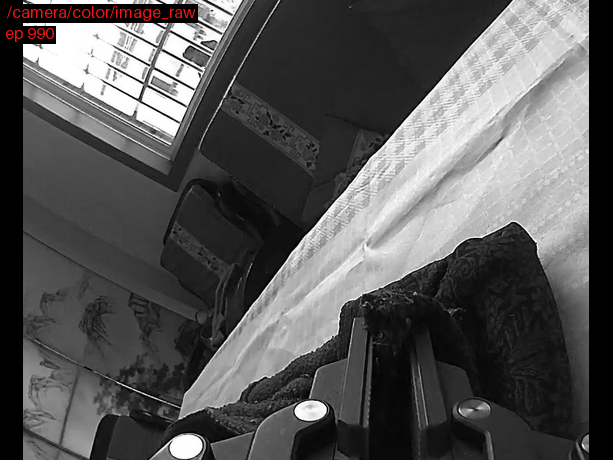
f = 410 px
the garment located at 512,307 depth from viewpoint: 0.13 m
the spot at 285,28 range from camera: 1.05 m
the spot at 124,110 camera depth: 1.77 m
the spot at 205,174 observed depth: 1.68 m
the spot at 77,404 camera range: 1.73 m
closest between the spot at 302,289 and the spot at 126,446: the spot at 302,289
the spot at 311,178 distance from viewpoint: 1.33 m
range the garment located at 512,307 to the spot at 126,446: 1.80 m
